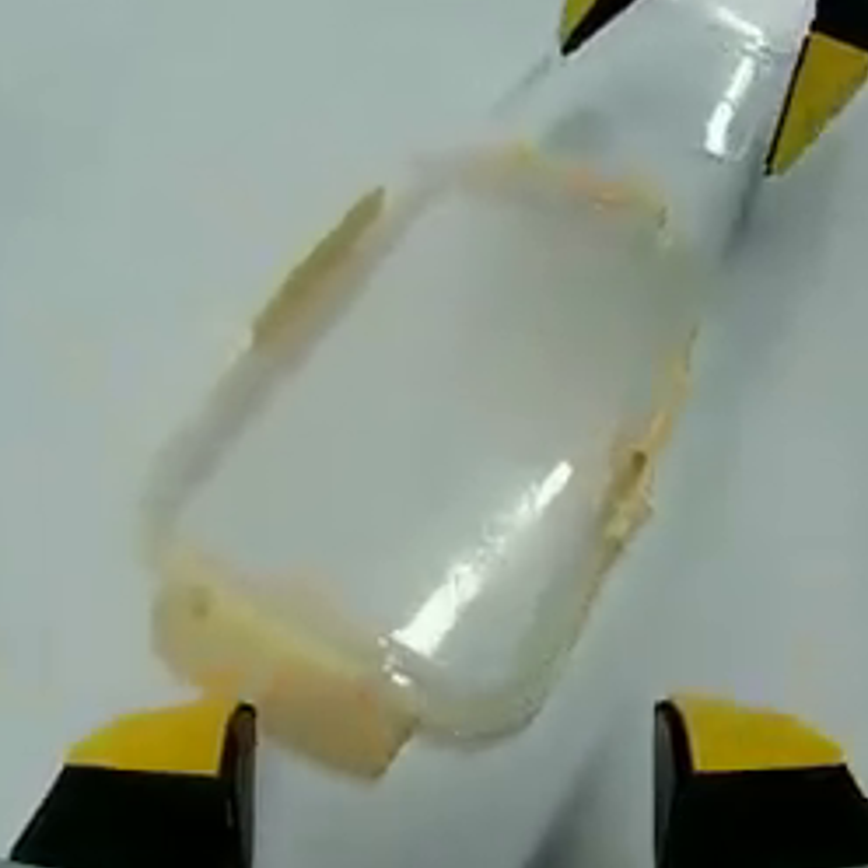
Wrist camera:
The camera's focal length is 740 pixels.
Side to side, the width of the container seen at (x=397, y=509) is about 12 cm.
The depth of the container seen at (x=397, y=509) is 18 cm.
